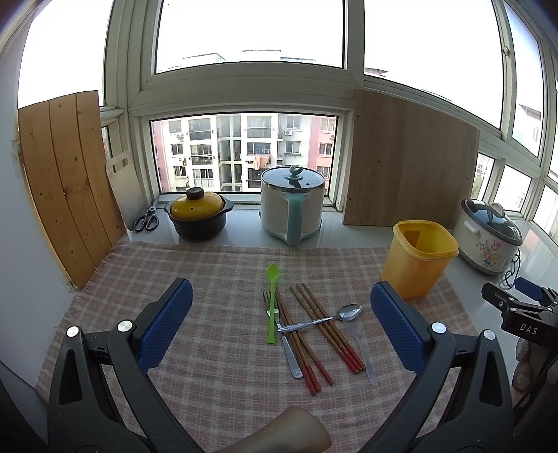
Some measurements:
depth of the spot at pixel (430, 139)
Report lengths in m. Answer in JSON.
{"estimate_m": 0.521}

Estimate depth: the spot at pixel (189, 344). Report lengths in m. Answer in JSON.
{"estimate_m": 0.295}

Where along the depth axis is the spot at pixel (304, 304), counting from the camera (m)? Answer in JSON.
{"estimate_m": 0.385}

Give the depth of the spot at pixel (223, 132) relative to the camera. Report lengths in m. Answer in JSON.
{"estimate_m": 0.633}

